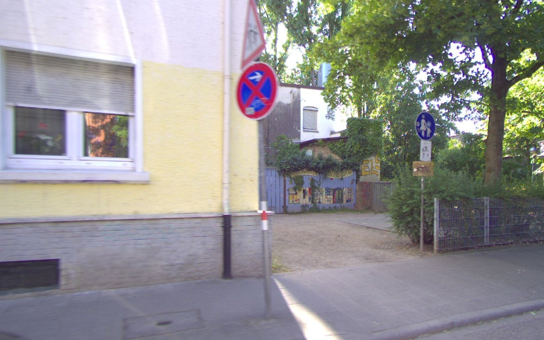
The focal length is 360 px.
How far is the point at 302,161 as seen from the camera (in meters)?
17.8

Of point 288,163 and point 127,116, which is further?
point 288,163

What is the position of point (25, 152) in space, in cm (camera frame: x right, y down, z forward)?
(-345, -23, 533)

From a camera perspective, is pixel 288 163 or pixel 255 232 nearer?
pixel 255 232

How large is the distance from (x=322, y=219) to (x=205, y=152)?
8.20m

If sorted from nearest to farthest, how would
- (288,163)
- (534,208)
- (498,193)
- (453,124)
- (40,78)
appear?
(40,78)
(498,193)
(534,208)
(288,163)
(453,124)

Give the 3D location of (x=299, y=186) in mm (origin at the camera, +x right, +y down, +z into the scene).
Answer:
(1385, 812, 17985)

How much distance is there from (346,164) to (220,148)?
1387 centimetres

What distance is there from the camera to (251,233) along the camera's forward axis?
5.61m

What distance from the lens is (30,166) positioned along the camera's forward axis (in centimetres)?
495

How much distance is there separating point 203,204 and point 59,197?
1847 mm

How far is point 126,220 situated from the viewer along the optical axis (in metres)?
4.97

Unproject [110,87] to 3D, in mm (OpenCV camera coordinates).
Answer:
(-2251, -1108, 5263)

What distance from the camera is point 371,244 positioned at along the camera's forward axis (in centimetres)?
816

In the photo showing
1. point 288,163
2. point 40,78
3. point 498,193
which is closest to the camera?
point 40,78

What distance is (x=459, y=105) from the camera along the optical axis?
26.3ft

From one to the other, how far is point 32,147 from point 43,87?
32.5 inches

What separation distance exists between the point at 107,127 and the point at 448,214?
23.0ft

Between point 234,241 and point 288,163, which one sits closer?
point 234,241

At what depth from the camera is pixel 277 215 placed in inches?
564

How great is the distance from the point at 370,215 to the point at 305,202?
14.8 ft

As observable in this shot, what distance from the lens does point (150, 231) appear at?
5.06 meters

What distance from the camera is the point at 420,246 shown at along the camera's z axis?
301 inches
